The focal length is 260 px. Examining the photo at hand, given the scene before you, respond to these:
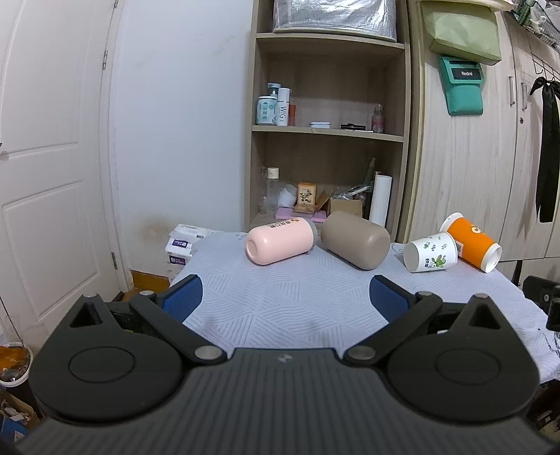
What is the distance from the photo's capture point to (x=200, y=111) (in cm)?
108.5

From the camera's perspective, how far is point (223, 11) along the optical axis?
925mm

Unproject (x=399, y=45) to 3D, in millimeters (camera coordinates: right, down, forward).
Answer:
(352, -514, 609)

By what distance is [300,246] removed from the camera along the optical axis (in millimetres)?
425

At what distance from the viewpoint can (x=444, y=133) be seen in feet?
2.016

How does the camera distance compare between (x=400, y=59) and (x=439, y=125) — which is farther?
(x=400, y=59)

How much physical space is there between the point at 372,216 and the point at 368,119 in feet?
1.291

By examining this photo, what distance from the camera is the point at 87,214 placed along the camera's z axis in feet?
3.372

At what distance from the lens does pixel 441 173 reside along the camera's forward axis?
64.9 cm

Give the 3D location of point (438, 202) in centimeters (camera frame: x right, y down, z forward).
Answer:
(45.9, -3.8, 67.5)

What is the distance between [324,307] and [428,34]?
0.719 metres

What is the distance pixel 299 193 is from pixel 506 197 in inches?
30.12

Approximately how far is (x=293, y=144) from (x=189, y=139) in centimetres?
50.1

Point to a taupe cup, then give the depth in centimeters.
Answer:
(355, 240), 39.8 centimeters

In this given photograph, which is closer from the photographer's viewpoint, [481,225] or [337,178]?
[481,225]

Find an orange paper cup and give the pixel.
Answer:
[471, 242]

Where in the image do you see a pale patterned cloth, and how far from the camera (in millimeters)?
[280, 308], 306 millimeters

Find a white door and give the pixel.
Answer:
(49, 175)

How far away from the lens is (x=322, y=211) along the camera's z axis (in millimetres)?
950

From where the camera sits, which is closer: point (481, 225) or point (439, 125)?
point (439, 125)

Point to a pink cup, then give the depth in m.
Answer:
[280,242], 0.402 m

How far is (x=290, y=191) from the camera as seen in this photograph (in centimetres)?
101.3
